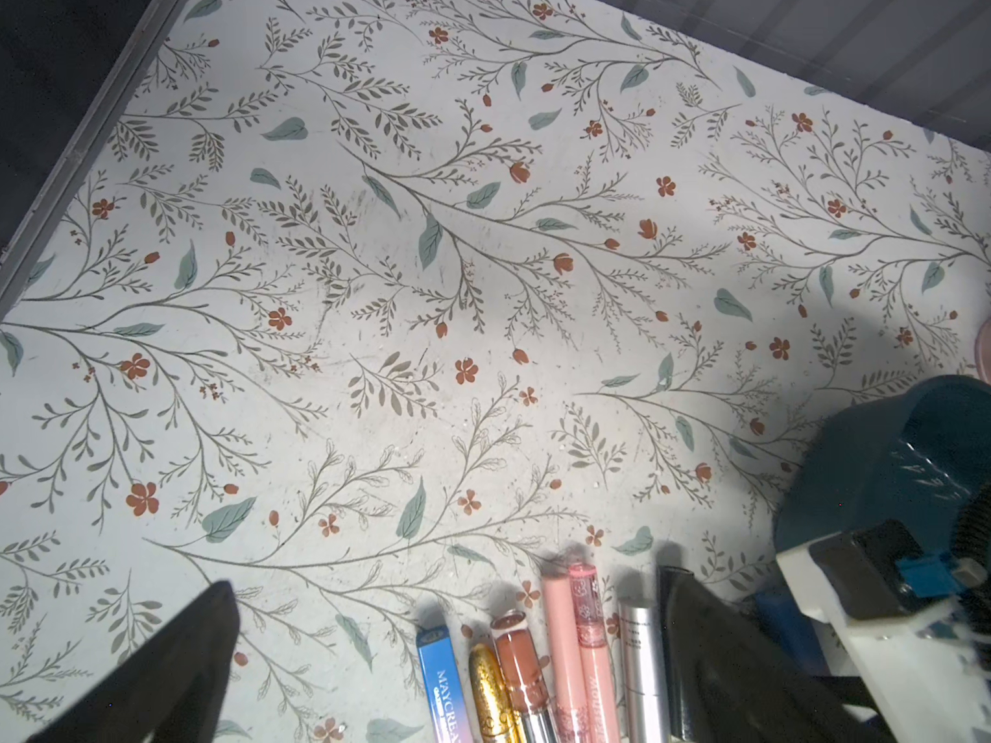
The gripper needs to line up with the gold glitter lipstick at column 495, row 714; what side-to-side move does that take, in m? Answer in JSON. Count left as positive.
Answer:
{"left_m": -0.025}
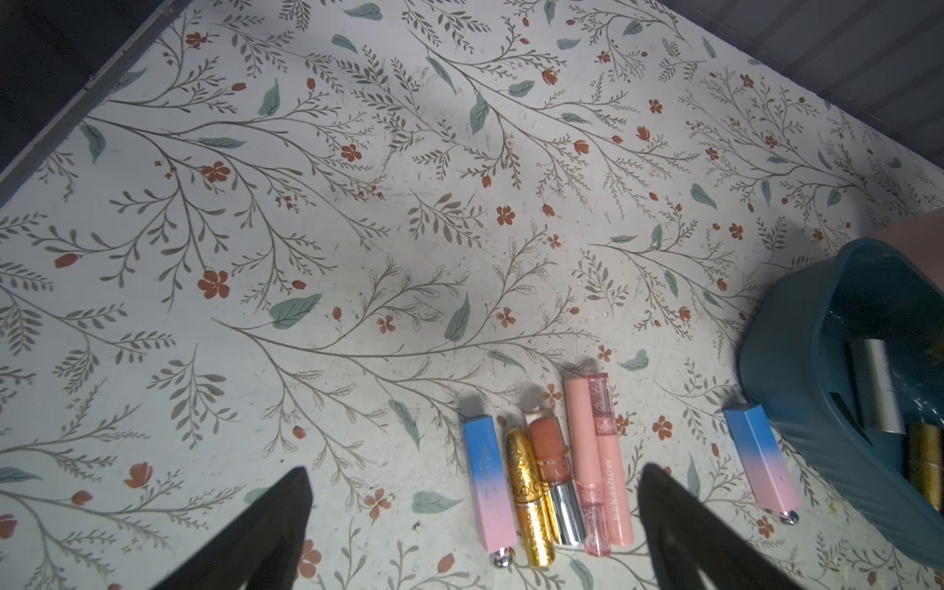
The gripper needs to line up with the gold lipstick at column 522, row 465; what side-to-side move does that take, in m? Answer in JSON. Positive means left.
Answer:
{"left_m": -0.032}
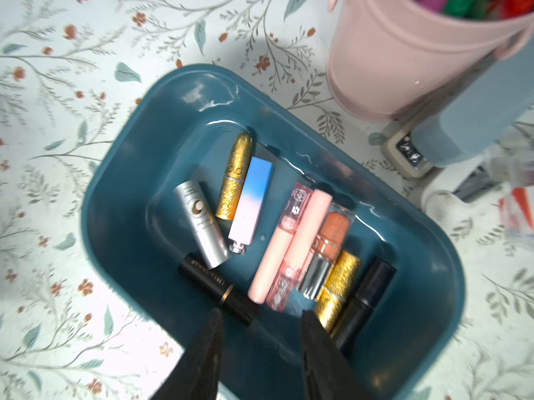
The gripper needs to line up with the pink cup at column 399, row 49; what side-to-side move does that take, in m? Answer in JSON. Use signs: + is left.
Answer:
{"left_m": -0.067}
